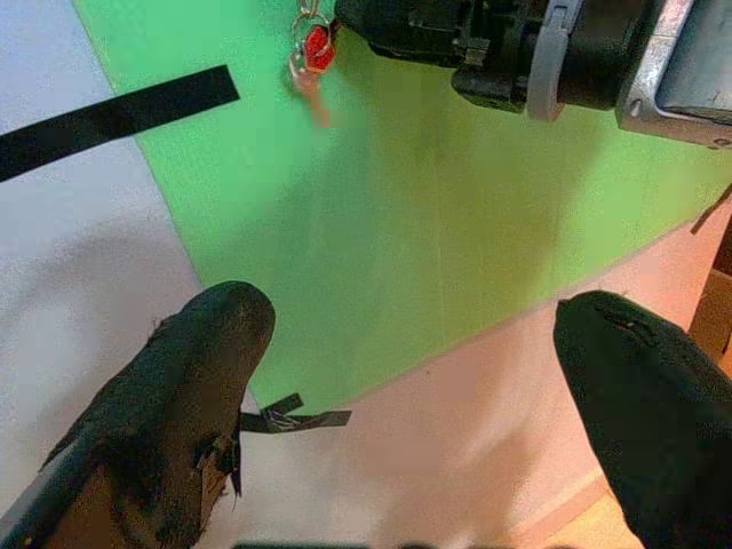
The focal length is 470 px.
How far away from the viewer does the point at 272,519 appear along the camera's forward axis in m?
0.395

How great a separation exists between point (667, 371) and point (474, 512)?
60.3cm

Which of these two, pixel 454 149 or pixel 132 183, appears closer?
pixel 132 183

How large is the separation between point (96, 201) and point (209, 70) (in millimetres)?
79

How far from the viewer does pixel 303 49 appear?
225 mm

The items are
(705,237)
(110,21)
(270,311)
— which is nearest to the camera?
(270,311)

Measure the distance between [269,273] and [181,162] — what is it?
81mm

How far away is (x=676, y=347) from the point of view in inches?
2.82

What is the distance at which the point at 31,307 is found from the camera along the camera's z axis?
0.220 meters

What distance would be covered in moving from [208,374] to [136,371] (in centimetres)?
1.0

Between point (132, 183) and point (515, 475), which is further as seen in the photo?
point (515, 475)

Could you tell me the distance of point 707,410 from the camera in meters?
0.061

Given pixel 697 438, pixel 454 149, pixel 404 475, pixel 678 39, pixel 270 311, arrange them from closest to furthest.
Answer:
pixel 697 438 → pixel 270 311 → pixel 678 39 → pixel 454 149 → pixel 404 475

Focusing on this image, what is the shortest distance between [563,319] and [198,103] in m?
0.190

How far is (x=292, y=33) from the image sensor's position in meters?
0.219

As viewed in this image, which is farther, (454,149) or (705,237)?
(705,237)

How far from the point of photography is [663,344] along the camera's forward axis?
0.236 ft

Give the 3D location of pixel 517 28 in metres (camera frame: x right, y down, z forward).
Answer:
(0.053, -0.088, 0.166)

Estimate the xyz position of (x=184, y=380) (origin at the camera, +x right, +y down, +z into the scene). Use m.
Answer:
(-0.027, 0.015, 0.067)

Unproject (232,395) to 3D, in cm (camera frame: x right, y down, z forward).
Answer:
(-2.4, 2.1, 8.3)

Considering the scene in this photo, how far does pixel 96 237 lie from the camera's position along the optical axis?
0.220m

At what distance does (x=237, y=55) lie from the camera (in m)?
0.213

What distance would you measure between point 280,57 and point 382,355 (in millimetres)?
222
